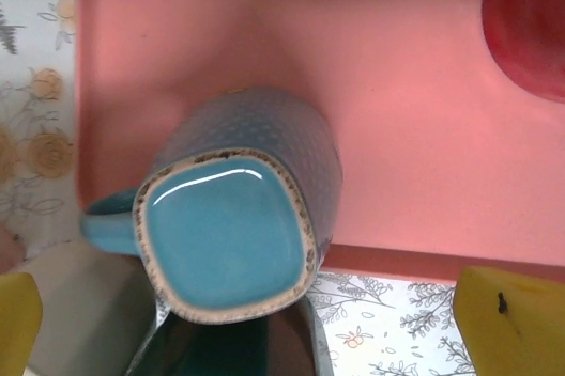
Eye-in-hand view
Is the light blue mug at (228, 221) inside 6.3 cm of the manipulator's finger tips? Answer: yep
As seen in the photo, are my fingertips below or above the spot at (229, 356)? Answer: above
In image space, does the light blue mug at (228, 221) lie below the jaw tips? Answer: nope
